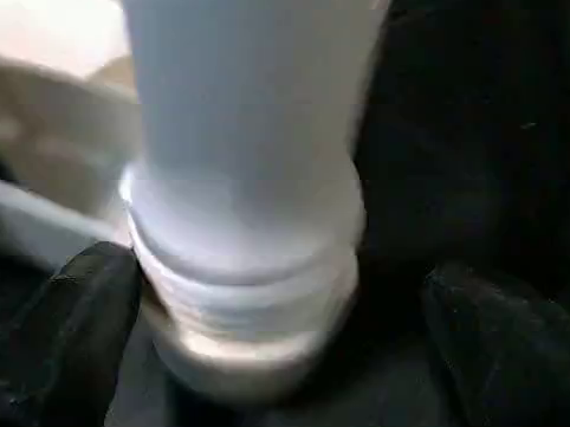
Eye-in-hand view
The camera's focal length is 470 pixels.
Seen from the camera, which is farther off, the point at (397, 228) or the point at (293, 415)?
The point at (397, 228).
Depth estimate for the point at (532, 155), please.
20.8 cm.
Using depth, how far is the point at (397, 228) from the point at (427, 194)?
2.3 cm.
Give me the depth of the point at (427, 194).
18.8 cm.
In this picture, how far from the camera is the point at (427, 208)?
18.3 cm.
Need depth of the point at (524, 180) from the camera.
19.8 cm.
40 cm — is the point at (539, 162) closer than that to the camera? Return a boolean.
True
